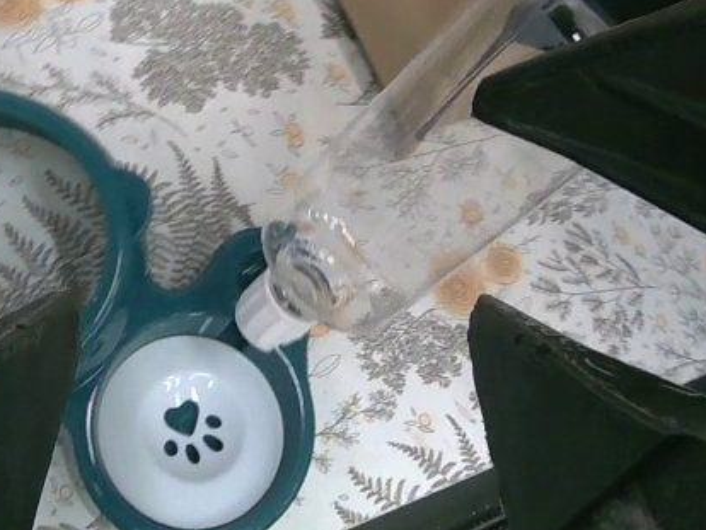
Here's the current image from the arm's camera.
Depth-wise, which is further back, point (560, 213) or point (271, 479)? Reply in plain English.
Farther: point (560, 213)

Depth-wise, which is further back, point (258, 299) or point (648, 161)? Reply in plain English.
Farther: point (258, 299)

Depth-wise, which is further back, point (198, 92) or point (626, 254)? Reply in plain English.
Farther: point (626, 254)

